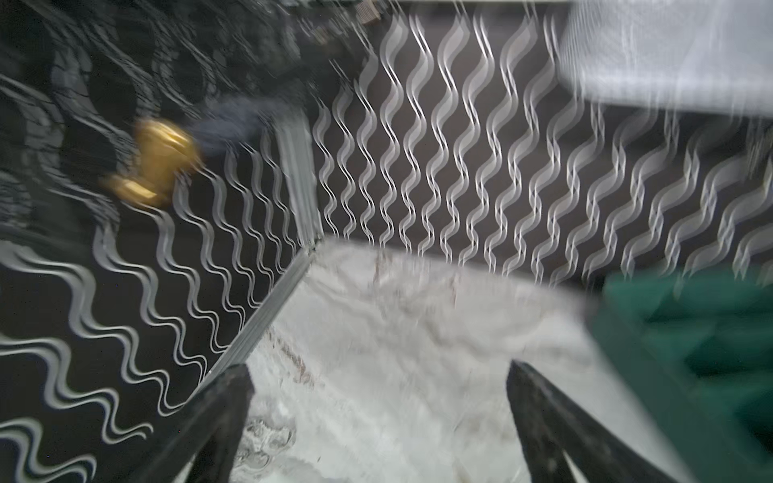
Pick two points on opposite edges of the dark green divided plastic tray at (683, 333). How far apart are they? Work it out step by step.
True span ≈ 20.3 cm
Opposite edges: (681, 277), (681, 455)
Apparent span = 455 − 277 = 178 px
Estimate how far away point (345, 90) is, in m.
0.438
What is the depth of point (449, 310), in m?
0.421
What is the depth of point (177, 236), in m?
0.317
